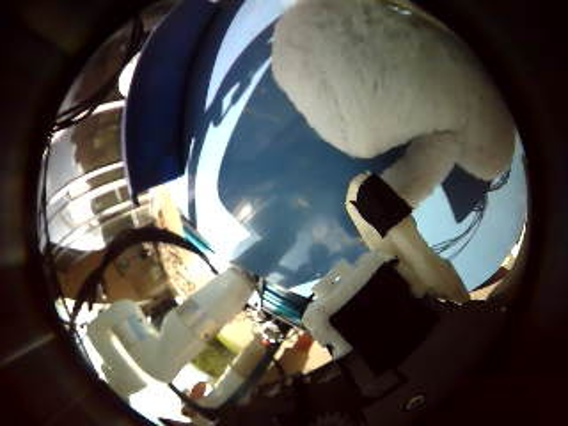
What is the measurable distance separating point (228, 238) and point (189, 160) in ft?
0.461

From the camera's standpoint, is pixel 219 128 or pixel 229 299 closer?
pixel 219 128

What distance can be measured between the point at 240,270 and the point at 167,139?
289mm

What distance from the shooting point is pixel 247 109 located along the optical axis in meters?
0.107

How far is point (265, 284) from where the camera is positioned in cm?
27.1

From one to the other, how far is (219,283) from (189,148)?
0.857ft

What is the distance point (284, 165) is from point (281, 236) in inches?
2.86

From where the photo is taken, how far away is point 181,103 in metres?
0.143

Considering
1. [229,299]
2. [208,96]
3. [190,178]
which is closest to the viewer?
[208,96]

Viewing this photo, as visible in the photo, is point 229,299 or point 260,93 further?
point 229,299

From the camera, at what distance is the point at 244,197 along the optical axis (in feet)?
0.482

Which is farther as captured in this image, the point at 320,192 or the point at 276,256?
the point at 276,256

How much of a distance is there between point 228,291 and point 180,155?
0.904 ft

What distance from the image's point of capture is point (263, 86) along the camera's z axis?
0.091 metres

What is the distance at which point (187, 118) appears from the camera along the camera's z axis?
15.2cm

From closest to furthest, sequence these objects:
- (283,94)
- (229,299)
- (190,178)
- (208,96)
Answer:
(283,94), (208,96), (190,178), (229,299)

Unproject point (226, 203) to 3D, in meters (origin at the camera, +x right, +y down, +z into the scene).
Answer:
(-0.074, -0.008, 0.167)

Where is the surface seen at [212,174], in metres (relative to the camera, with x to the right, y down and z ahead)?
(-0.094, -0.045, 0.162)

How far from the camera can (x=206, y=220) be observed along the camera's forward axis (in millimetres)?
211

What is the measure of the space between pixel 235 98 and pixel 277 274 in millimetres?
212

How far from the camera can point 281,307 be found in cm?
27.7

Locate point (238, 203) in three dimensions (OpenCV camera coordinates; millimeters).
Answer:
(-53, -7, 155)

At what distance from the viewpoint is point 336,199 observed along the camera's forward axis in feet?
0.329
